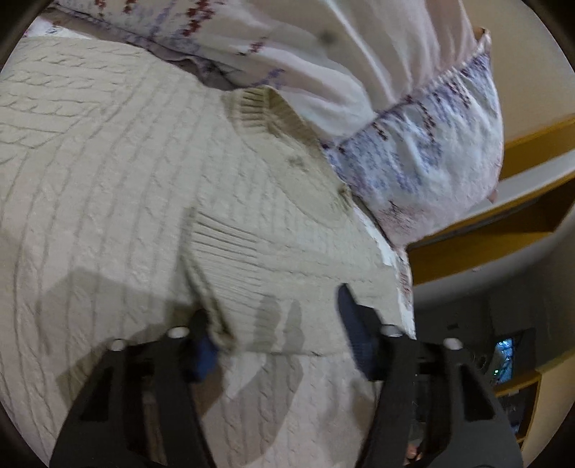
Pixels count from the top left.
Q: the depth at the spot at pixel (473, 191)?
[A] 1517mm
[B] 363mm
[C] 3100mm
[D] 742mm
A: B
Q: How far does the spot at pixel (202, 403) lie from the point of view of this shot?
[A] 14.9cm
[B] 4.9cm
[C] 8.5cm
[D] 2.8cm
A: C
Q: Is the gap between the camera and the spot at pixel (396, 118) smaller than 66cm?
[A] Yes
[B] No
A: A
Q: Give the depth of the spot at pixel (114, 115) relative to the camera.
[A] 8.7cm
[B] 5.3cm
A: A
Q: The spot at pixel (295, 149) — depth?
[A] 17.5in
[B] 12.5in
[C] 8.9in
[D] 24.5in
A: C
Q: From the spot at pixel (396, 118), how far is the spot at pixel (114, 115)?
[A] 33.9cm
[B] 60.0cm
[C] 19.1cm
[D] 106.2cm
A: A
